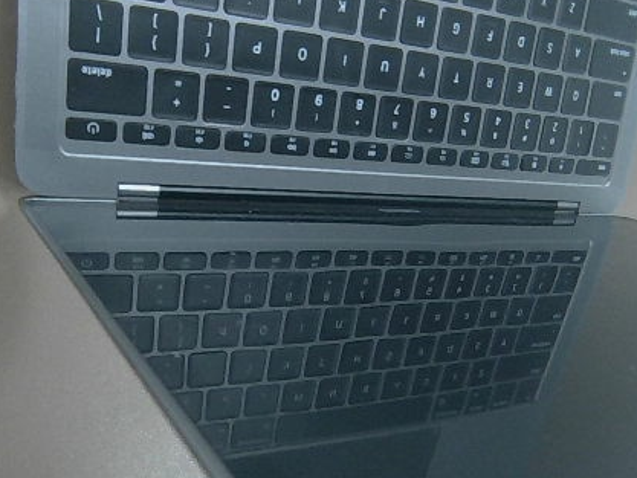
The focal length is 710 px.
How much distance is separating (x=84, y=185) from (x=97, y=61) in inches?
1.58

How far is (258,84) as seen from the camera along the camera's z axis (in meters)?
0.260

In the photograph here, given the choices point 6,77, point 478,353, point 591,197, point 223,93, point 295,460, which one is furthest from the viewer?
point 591,197

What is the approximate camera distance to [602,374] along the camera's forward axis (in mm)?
158

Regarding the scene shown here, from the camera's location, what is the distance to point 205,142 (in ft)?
0.832

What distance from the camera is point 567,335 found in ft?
0.595

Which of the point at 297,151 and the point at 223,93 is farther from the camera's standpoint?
the point at 297,151

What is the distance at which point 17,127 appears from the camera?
0.220 meters

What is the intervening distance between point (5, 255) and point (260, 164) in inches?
3.81

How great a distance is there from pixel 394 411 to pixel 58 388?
0.552 ft

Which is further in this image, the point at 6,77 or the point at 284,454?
the point at 6,77

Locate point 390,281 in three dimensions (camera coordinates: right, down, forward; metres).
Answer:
(0.020, 0.012, 0.200)

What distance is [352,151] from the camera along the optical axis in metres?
0.289

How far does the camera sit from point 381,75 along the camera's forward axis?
0.287 meters

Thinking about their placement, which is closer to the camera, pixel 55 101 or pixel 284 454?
pixel 284 454

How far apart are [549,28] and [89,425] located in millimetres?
258

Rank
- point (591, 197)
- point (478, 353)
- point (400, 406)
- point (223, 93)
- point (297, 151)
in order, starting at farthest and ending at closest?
point (591, 197), point (297, 151), point (223, 93), point (478, 353), point (400, 406)

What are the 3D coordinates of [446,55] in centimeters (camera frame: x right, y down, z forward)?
(5.2, -7.5, 30.4)

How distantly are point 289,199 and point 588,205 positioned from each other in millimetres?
176

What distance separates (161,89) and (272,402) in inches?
5.97

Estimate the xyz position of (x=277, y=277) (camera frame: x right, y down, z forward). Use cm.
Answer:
(-1.1, 1.0, 18.7)

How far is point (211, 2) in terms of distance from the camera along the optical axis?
24.4 cm

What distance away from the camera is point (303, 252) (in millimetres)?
216
